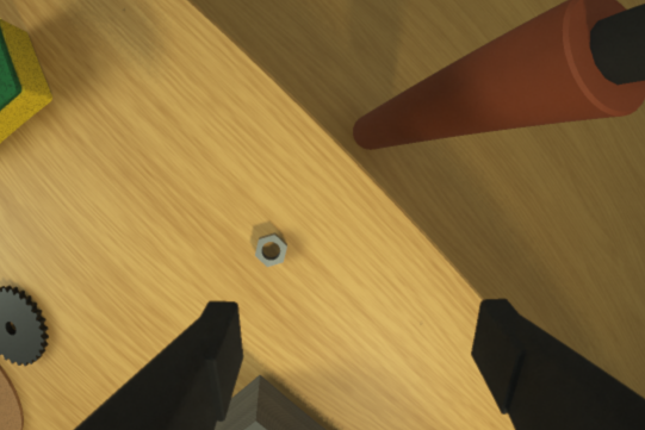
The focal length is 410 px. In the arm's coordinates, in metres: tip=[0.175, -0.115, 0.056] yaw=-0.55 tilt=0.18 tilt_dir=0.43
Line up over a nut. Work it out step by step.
Nut: pixel (267, 259)
Where the gripper would land: (320, 246)
Error right in the image ≈ -0.030 m
Error up in the image ≈ -0.005 m
Image right, in the arm's axes = (cos(yaw), sin(yaw)) = (cos(-0.55), sin(-0.55)) = (0.853, -0.523)
Image up, in the arm's axes = (-sin(yaw), cos(yaw)) = (0.523, 0.853)
Move = error right × image right + error up × image up = -0.030 × (0.853, -0.523) + (-0.005) × (0.523, 0.853) = (-0.028, 0.011) m
Goal = tip + move = (0.175, -0.115) + (-0.028, 0.011) = (0.147, -0.104) m
Length of the move = √((-0.028)² + 0.011²) = 0.030 m
Lined up already (within 0.02 m)? 0.030 ≥ 0.02, so no
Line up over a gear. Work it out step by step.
Gear: pixel (25, 323)
Where the gripper would land: (320, 246)
Error right in the image ≈ -0.194 m
Error up in the image ≈ -0.049 m
Image right, in the arm's axes = (cos(yaw), sin(yaw)) = (cos(-0.55), sin(-0.55)) = (0.853, -0.523)
Image up, in the arm's axes = (-sin(yaw), cos(yaw)) = (0.523, 0.853)
Move = error right × image right + error up × image up = -0.194 × (0.853, -0.523) + (-0.049) × (0.523, 0.853) = (-0.191, 0.060) m
Goal = tip + move = (0.175, -0.115) + (-0.191, 0.060) = (-0.016, -0.055) m
Length of the move = √((-0.191)² + 0.060²) = 0.200 m
Lined up already (within 0.02 m)? 0.200 ≥ 0.02, so no
